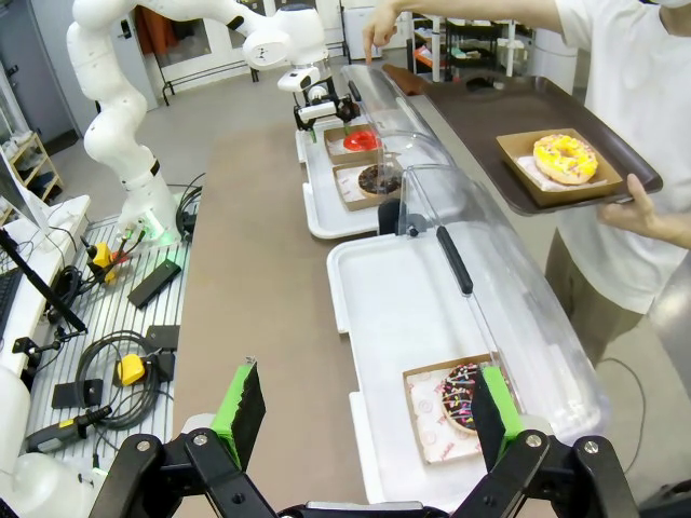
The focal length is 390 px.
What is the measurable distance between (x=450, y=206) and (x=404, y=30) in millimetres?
4005

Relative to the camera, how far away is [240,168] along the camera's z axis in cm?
94.2

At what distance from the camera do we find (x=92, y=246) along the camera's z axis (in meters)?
0.891

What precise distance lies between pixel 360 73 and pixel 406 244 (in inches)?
16.25

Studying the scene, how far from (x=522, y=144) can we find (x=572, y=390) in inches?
13.11

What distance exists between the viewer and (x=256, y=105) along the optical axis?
10.286 feet

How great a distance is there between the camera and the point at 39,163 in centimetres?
252.8

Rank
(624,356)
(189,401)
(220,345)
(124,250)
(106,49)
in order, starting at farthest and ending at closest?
(624,356) > (124,250) > (106,49) > (220,345) > (189,401)

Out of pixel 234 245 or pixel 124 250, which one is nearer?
pixel 234 245

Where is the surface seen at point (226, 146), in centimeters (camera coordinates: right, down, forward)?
(-33.7, -34.4, 103.6)

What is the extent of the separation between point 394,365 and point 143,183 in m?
0.783

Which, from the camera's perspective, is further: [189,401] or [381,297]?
[381,297]

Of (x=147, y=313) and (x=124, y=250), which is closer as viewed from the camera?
(x=147, y=313)

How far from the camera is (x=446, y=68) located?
289.4cm

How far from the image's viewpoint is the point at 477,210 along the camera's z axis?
1.578 feet

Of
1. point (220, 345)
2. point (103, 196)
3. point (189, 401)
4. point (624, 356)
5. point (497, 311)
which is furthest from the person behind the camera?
point (103, 196)

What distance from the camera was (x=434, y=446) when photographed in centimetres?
44.7

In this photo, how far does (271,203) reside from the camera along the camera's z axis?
0.824 metres

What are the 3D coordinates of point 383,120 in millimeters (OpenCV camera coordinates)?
(68, -259, 653)

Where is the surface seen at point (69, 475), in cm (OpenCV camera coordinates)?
(-39.5, 29.8, 40.2)

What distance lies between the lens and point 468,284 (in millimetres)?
374

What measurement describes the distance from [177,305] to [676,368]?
1.931 m

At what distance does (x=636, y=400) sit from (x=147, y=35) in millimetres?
4753
